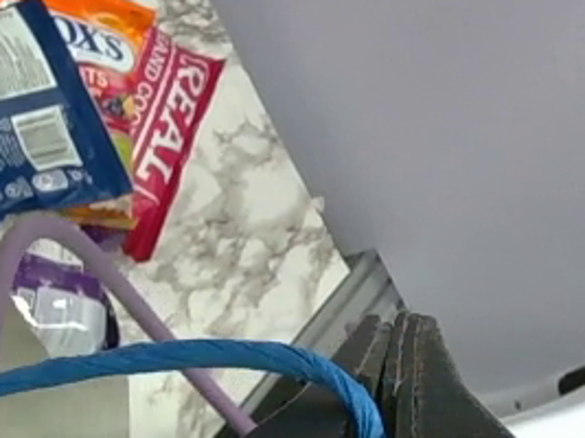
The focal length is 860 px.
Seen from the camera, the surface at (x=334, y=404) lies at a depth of 10.0 cm.
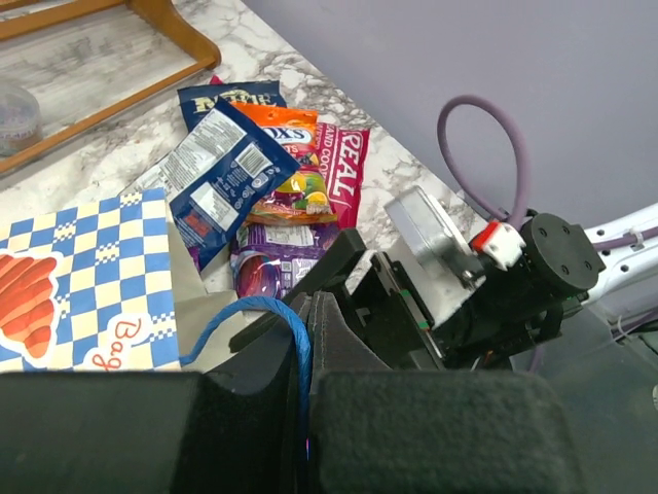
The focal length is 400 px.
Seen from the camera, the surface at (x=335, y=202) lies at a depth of 54.1 cm.
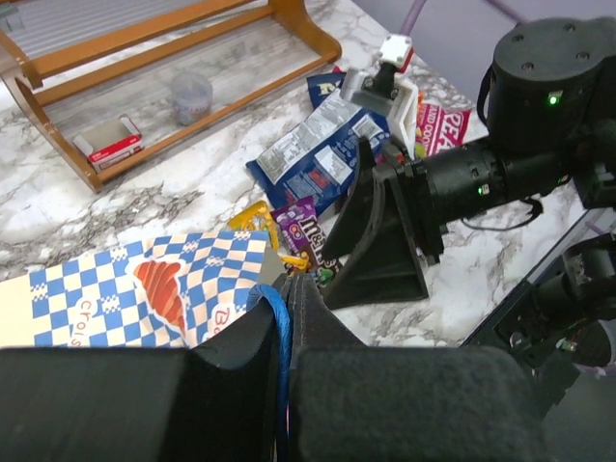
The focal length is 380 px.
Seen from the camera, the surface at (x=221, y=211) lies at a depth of 51.9 cm.
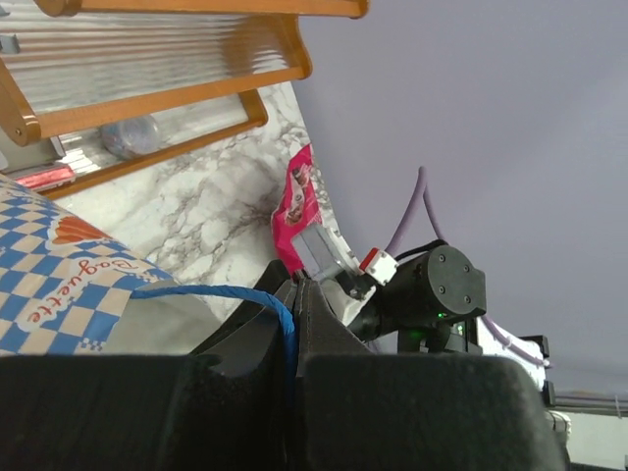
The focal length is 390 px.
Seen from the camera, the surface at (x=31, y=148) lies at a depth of 45.1 cm.
